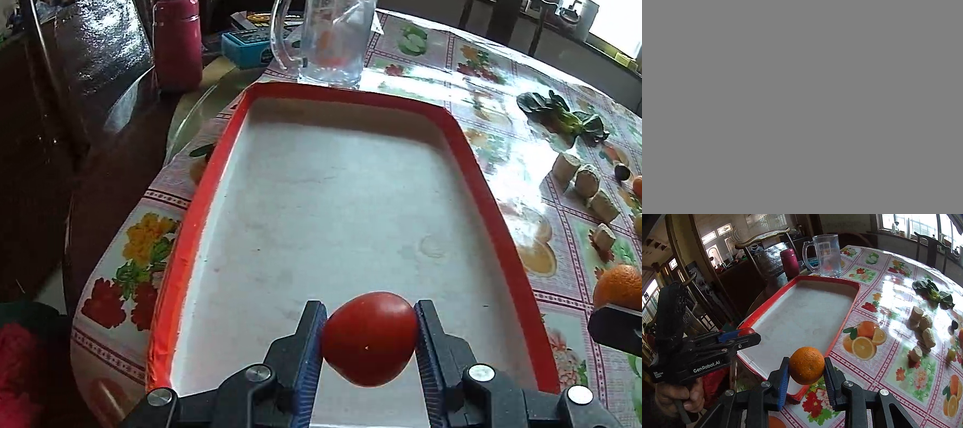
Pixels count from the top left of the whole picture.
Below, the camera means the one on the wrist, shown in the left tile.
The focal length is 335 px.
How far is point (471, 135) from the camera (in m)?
0.37
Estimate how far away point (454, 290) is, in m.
0.21
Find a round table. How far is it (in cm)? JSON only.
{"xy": [520, 150], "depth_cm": 37.3}
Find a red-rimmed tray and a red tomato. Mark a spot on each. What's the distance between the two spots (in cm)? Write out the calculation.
Red-rimmed tray: at (211, 172), depth ≈ 21.0 cm
Red tomato: at (370, 339), depth ≈ 10.1 cm
Difference across the image ≈ 13.0 cm
Depth difference = 21.0 − 10.1 = 10.9 cm
Straight-line distance = √(difference across the image² + depth difference²) = √(13.0² + 10.9²) = 17.0 cm
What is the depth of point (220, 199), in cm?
22.4
